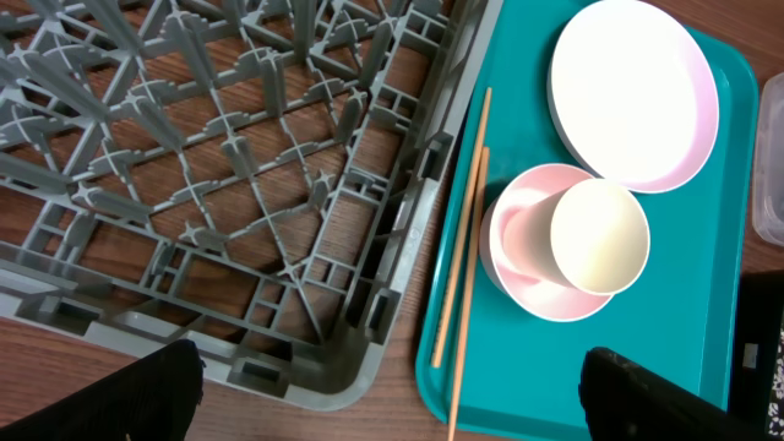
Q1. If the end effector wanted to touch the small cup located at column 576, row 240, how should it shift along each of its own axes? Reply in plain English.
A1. In the end effector's own frame, reaching the small cup located at column 576, row 240 takes a move of 12.0 cm right, 5.3 cm down and 15.8 cm forward.

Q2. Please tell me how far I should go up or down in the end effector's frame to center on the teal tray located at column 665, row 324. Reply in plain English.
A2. The TCP, moving up or down in the gripper's frame to center on the teal tray located at column 665, row 324, needs to go 17.8 cm down.

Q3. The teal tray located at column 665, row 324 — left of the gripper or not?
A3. no

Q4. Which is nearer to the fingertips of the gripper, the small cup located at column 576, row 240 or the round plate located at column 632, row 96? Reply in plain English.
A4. The hand is nearer to either the small cup located at column 576, row 240 or the round plate located at column 632, row 96, and that one is the small cup.

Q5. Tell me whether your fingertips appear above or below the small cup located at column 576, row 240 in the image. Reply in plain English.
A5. The fingertips appear below the small cup located at column 576, row 240 in the image.

